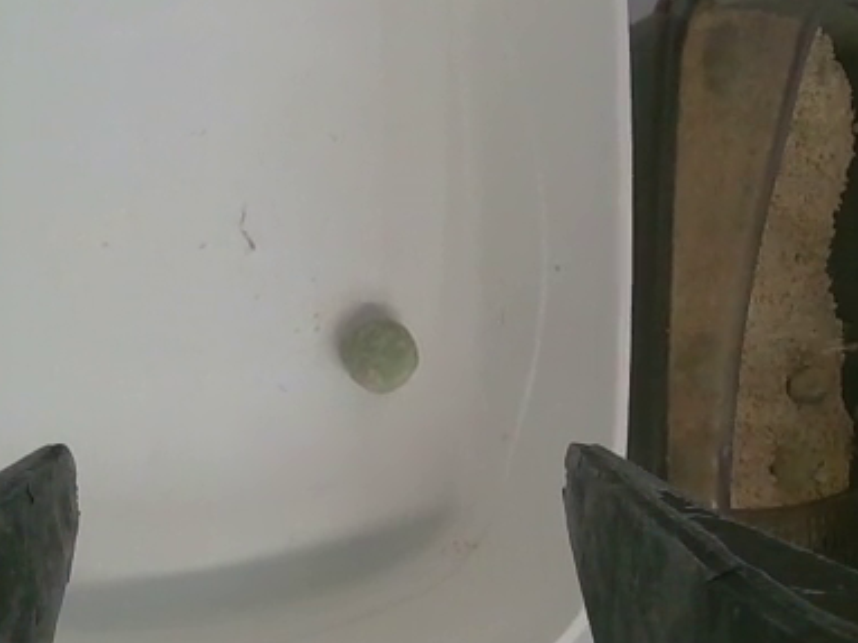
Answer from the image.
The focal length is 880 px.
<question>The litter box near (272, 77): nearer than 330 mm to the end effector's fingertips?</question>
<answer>Yes.</answer>
